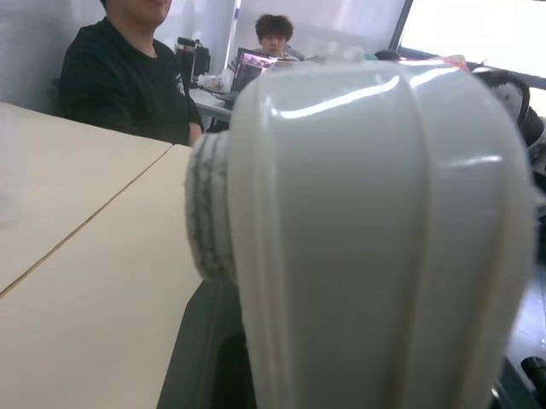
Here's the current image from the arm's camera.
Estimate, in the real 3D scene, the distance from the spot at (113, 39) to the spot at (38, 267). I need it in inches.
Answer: 29.0
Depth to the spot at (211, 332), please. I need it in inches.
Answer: 2.4
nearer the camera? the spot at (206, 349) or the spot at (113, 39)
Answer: spot at (206, 349)
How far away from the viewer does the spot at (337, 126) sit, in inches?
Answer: 2.1
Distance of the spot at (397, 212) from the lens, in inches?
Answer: 1.9
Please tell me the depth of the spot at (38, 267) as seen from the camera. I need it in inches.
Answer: 12.5
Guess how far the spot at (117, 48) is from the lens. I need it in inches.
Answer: 33.3
